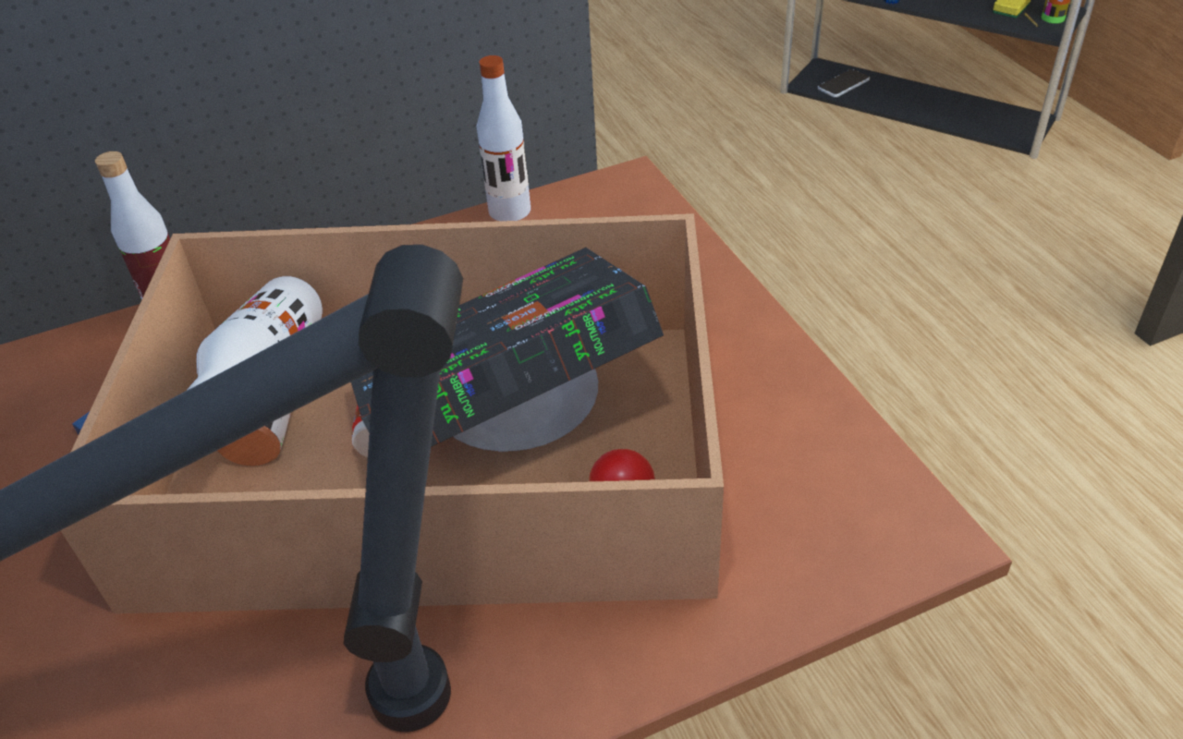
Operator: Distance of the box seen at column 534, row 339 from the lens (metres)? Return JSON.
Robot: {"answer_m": 1.01}
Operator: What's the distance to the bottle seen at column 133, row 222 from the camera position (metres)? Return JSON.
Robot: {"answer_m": 1.29}
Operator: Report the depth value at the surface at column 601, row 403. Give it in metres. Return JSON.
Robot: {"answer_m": 1.24}
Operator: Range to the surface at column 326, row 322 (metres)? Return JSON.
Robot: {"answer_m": 0.66}
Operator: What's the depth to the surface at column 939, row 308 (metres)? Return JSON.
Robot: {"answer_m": 2.37}
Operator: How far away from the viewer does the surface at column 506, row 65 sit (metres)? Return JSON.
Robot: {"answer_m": 1.67}
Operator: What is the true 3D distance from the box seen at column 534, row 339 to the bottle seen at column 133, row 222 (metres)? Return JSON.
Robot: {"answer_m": 0.59}
